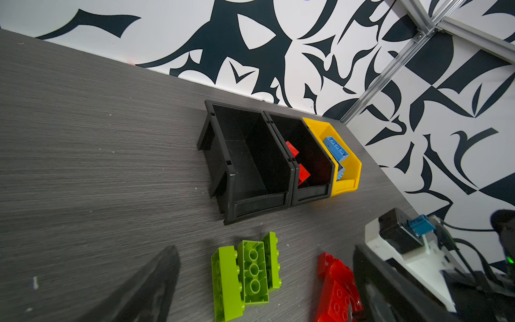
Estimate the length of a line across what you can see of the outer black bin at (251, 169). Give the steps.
Real size ≈ 18.3 cm
Edges: (230, 105), (261, 213)
Apparent size = sqrt((261 - 230)^2 + (213 - 105)^2) = 112 px
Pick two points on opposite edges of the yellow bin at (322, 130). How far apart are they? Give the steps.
Real size ≈ 18.5 cm
Edges: (325, 122), (350, 191)
Apparent size = sqrt((350 - 325)^2 + (191 - 122)^2) = 73 px
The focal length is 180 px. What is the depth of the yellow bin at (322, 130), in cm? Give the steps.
Distance = focal length * real size / apparent size = 180 * 18.5 / 73 = 45.6 cm
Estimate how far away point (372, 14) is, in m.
0.589
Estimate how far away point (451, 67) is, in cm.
65.2
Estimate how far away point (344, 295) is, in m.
0.243
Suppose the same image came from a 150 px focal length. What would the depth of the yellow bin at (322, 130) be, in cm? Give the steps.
Distance = focal length * real size / apparent size = 150 * 18.5 / 73 = 38.0 cm
